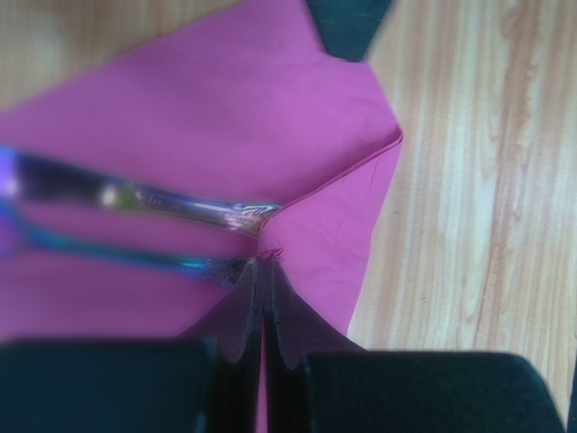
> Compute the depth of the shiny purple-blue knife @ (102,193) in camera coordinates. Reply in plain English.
16.1 centimetres from the camera.
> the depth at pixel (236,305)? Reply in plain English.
It's roughly 9.7 centimetres from the lens.
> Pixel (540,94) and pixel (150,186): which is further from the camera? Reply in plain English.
Pixel (540,94) is the farther one.
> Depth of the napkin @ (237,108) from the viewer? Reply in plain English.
That's 17.6 centimetres.
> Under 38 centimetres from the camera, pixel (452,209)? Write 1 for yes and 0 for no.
1
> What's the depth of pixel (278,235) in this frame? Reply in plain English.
Somewhere near 17.8 centimetres.
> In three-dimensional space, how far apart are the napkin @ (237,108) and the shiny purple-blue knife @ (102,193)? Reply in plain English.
About 7.0 centimetres.
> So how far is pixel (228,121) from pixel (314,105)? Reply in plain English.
That's roughly 4.2 centimetres.
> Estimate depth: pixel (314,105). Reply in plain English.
18.6 centimetres or so.
